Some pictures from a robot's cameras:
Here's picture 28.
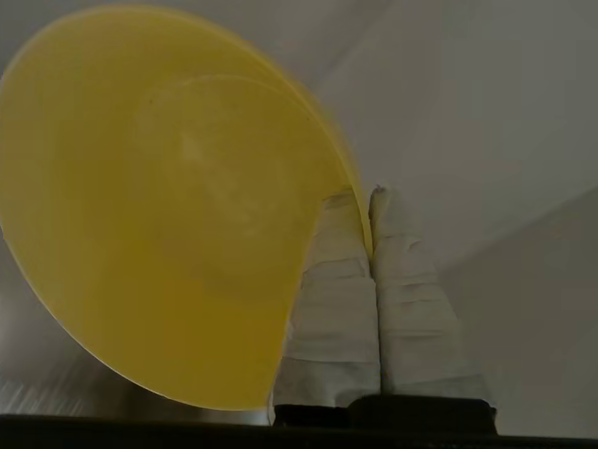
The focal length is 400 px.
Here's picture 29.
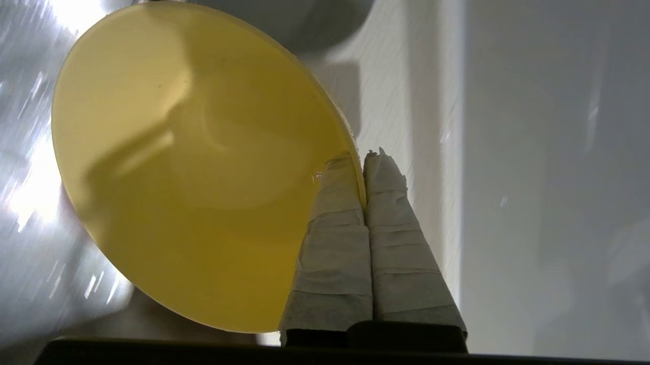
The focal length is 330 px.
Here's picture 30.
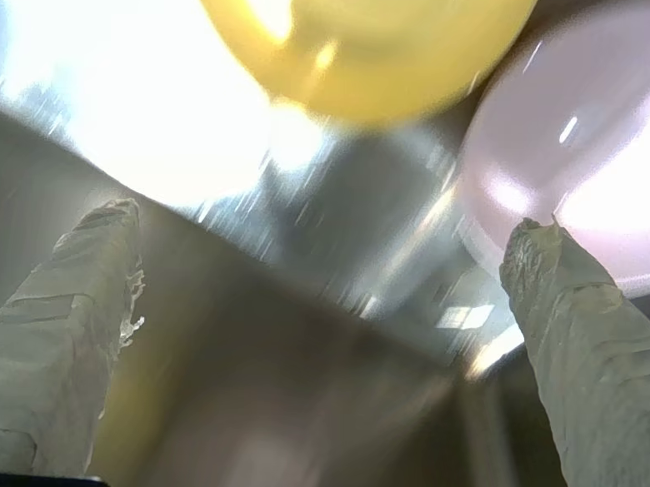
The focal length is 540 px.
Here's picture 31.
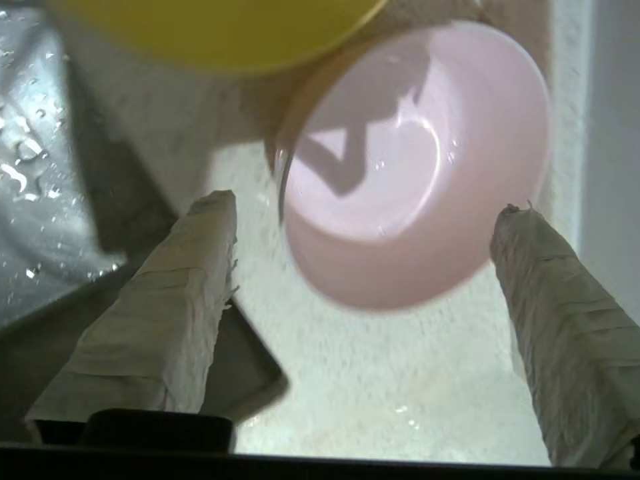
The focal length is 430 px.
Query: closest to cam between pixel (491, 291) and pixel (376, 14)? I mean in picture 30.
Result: Comparing how far pixel (491, 291) and pixel (376, 14) are from the camera, the nearer is pixel (376, 14).
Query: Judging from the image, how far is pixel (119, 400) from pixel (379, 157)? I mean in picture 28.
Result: Pixel (119, 400) and pixel (379, 157) sit about 40.1 centimetres from each other.
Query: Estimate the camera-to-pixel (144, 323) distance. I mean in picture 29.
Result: The range from the camera to pixel (144, 323) is 42.7 centimetres.
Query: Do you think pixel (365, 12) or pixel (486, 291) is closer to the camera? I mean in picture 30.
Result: Of pixel (365, 12) and pixel (486, 291), the camera is closer to pixel (365, 12).
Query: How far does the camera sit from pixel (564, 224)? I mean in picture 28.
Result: Looking through the camera, pixel (564, 224) is about 32.1 centimetres away.
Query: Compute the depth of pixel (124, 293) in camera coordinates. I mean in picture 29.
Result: The depth of pixel (124, 293) is 42.9 centimetres.
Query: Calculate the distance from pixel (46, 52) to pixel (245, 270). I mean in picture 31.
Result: The Euclidean distance from pixel (46, 52) to pixel (245, 270) measures 26.1 centimetres.
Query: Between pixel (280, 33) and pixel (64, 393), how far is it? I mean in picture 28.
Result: Measured in 3D, the distance from pixel (64, 393) to pixel (280, 33) is 45.0 centimetres.
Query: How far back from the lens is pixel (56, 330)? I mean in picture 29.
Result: The z-distance from the camera to pixel (56, 330) is 40.7 centimetres.
